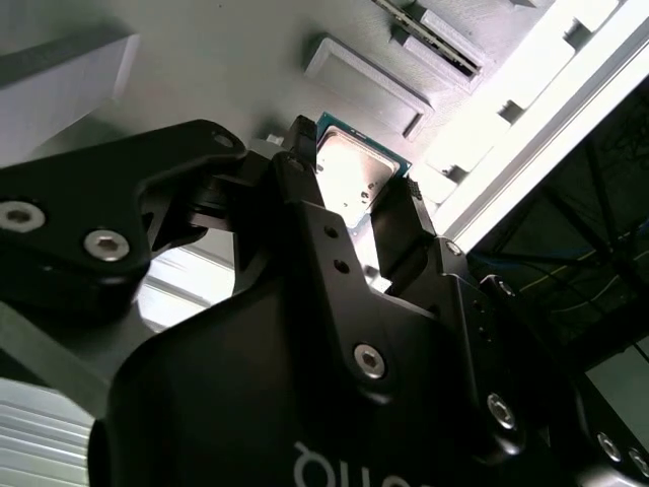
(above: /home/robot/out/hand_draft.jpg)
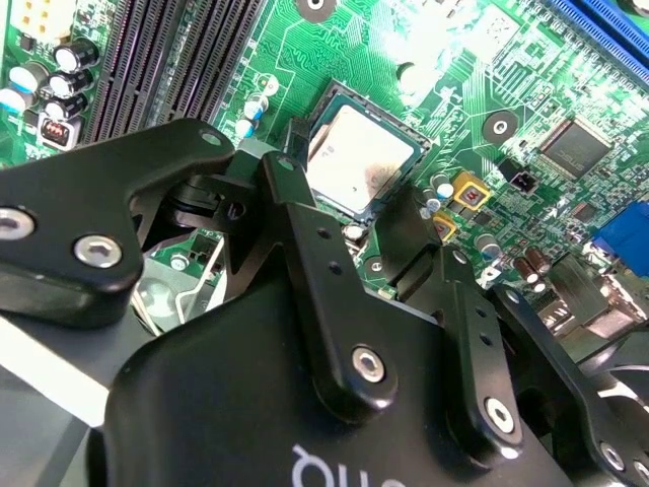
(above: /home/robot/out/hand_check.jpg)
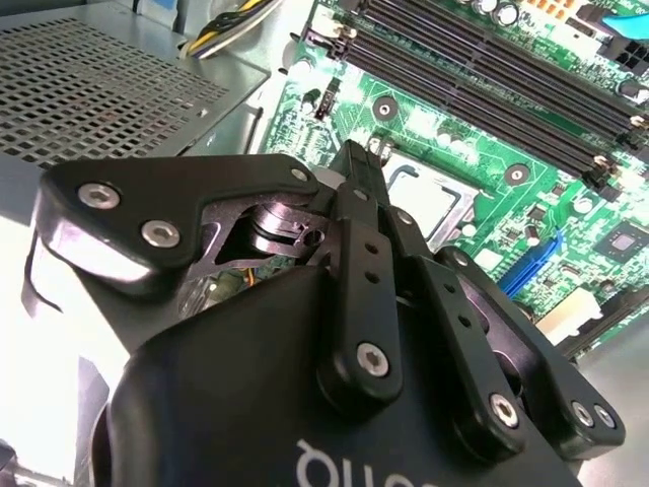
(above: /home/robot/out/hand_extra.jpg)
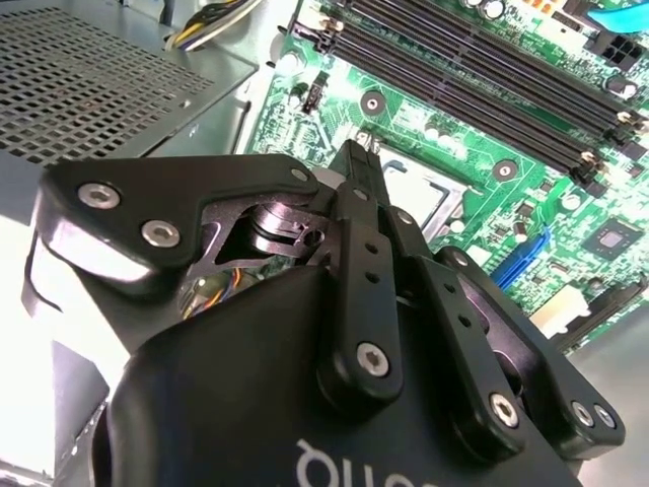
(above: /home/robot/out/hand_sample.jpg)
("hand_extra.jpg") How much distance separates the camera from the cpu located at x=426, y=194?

Roughly 21.2 centimetres.

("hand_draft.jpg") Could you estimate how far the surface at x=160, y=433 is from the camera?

Roughly 5.2 centimetres.

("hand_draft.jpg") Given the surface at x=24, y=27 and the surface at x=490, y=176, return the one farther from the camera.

The surface at x=490, y=176.

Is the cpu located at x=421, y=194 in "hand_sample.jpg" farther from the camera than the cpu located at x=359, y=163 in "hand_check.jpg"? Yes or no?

Yes.

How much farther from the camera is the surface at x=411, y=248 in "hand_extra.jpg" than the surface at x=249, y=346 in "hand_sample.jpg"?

5.3 centimetres.

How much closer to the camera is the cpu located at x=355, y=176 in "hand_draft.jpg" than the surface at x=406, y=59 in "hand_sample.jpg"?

2.3 centimetres.

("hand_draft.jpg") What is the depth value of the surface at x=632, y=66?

Roughly 18.3 centimetres.

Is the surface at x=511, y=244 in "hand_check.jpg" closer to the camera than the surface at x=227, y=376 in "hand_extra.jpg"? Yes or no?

No.

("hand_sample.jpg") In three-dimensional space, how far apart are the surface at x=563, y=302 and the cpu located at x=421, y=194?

Roughly 10.8 centimetres.

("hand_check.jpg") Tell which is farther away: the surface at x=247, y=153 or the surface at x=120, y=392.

The surface at x=247, y=153.

